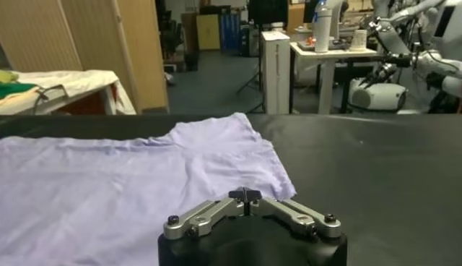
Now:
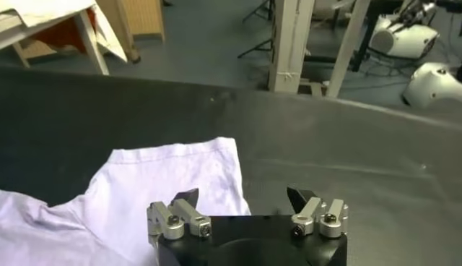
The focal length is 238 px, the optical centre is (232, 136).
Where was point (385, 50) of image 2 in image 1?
[365, 106]
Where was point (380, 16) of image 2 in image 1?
[354, 79]
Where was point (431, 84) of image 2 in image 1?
hidden
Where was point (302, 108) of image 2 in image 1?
[277, 119]
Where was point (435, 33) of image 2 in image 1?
[404, 88]
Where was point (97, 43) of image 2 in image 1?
[116, 110]
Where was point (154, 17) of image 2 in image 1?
[160, 94]
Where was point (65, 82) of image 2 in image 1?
[105, 119]
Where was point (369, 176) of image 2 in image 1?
[324, 148]
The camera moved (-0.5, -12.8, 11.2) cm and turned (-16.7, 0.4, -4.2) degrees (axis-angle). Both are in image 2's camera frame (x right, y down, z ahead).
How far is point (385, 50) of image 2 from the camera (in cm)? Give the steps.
In image 1: (365, 106)
Lens distortion: small
Corrected for the turn = (365, 106) rotated by (16.7, -0.4, 4.2) degrees = (378, 42)
Disparity in y = 42 - 50 = -8 px, too small to triangulate
Depth ≈ 223.6 cm
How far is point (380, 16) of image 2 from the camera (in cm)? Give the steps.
In image 1: (354, 79)
Lens distortion: small
Corrected for the turn = (354, 79) rotated by (16.7, -0.4, 4.2) degrees = (373, 9)
Disparity in x = 373 - 380 = -7 px, too small to triangulate
Depth ≈ 224.9 cm
